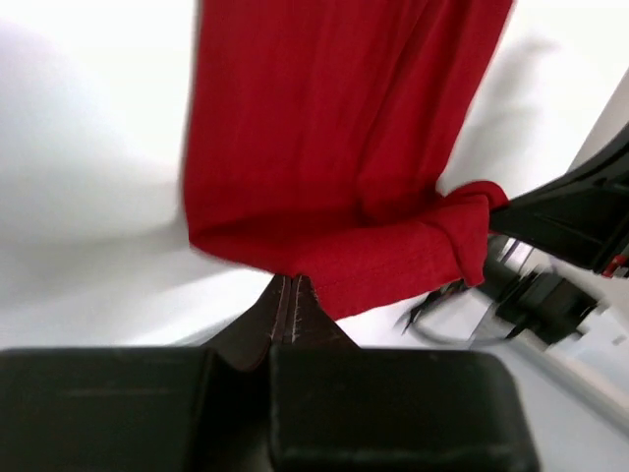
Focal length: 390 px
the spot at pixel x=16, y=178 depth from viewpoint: 14 centimeters
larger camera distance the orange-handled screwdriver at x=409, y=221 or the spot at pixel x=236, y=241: orange-handled screwdriver not found
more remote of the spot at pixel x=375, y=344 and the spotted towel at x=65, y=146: not found
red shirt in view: YES
